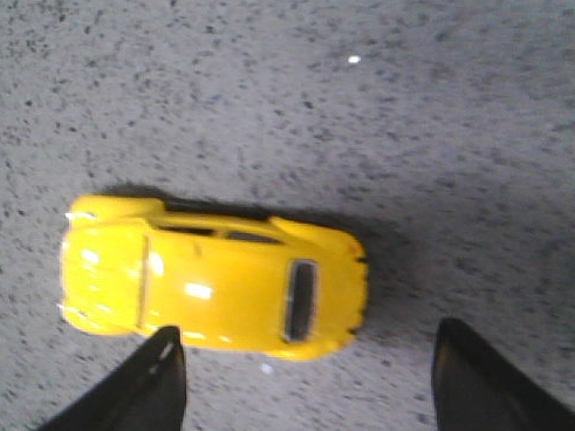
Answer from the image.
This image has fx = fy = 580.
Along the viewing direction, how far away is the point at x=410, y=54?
~8.0 inches
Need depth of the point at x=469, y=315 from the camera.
~8.1 inches
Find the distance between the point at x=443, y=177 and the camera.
~8.0 inches
